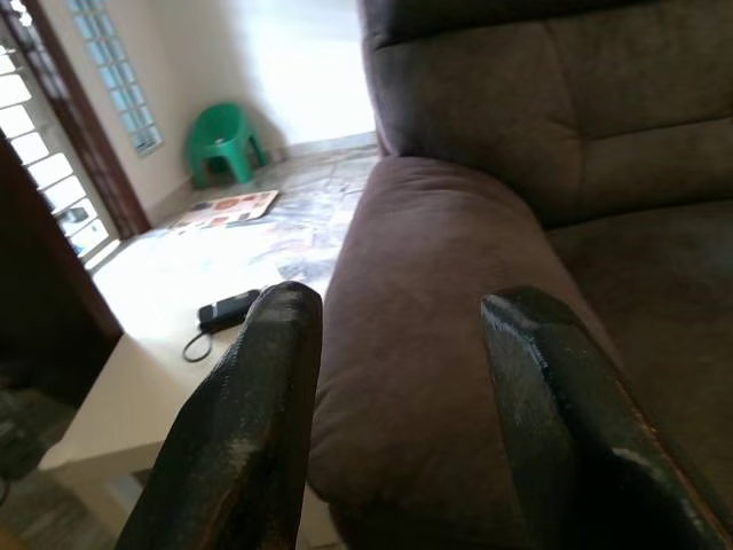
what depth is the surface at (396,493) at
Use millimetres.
The depth is 296 millimetres.

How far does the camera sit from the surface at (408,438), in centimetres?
Around 29.5 centimetres.

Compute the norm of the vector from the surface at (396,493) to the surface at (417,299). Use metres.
0.153 metres

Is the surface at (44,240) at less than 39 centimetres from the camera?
no

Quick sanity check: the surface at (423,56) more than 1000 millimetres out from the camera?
no

